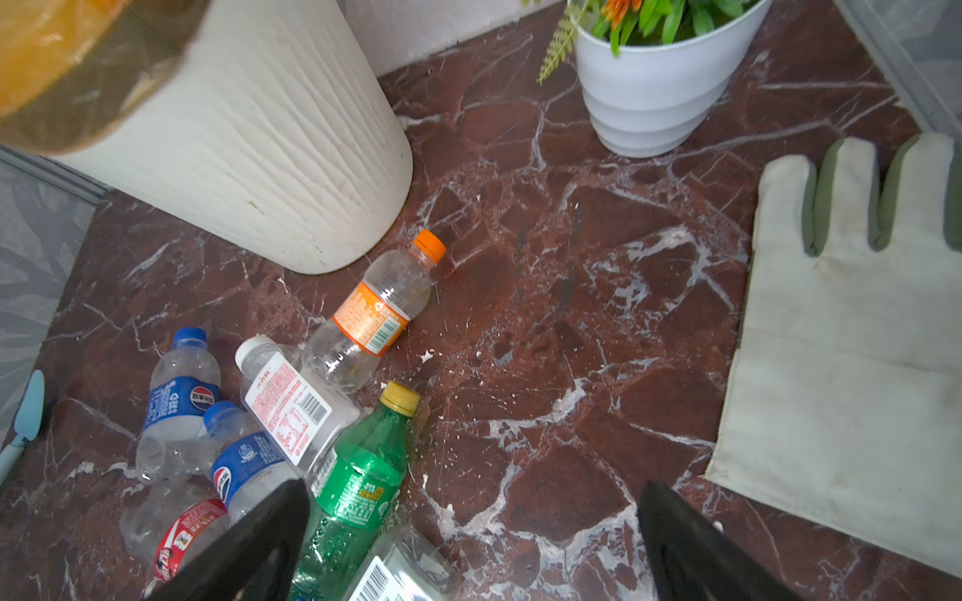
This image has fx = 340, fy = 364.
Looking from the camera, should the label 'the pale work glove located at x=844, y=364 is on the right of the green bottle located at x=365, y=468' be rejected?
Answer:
No.
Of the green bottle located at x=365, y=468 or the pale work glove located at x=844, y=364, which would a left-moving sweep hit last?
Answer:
The green bottle.
